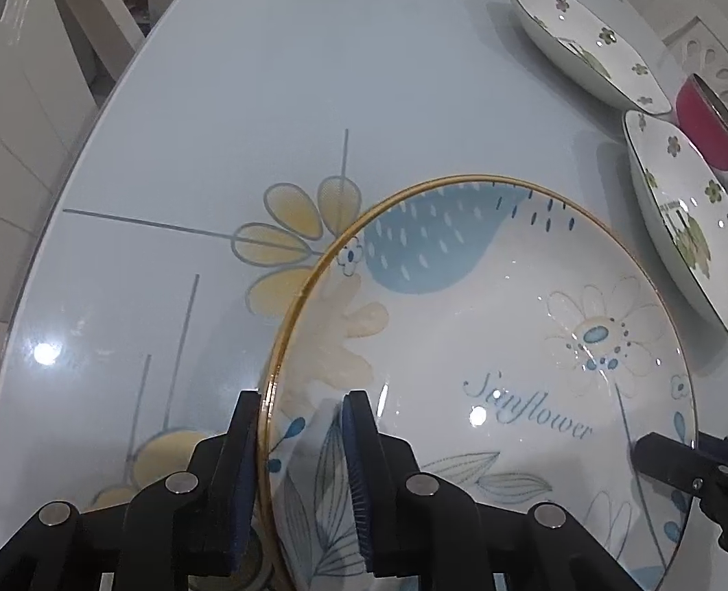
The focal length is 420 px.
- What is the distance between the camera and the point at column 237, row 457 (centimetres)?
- 8.5 centimetres, roughly.
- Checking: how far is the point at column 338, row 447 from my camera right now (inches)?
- Approximately 4.8 inches.
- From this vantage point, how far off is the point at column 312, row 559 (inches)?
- I'd estimate 3.9 inches.
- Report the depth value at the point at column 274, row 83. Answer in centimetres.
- Around 19.1 centimetres.
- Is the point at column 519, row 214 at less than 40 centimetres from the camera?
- Yes.
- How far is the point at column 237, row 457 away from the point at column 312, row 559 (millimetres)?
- Somewhere around 43 millimetres.
